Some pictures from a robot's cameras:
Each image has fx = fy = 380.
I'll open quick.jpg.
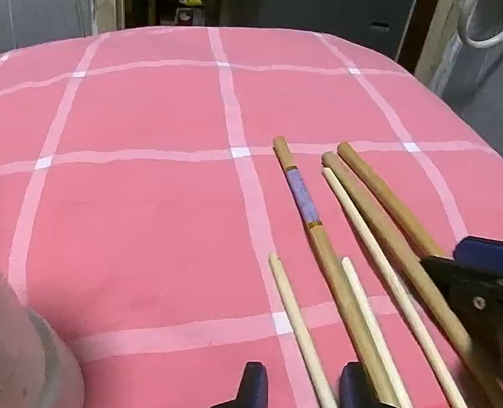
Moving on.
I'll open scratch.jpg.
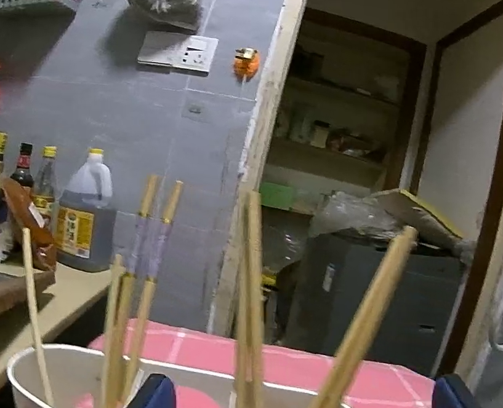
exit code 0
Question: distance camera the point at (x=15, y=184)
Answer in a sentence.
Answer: It's roughly 0.678 m from the lens.

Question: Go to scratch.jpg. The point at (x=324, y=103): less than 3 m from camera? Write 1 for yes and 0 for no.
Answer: 1

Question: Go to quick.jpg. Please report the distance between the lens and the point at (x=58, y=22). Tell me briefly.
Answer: 0.584 m, roughly.

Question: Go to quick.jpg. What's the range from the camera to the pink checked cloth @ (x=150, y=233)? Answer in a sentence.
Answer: I'd estimate 0.159 m.

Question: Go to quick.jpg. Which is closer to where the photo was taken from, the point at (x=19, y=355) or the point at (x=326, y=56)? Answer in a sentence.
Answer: The point at (x=19, y=355) is in front.

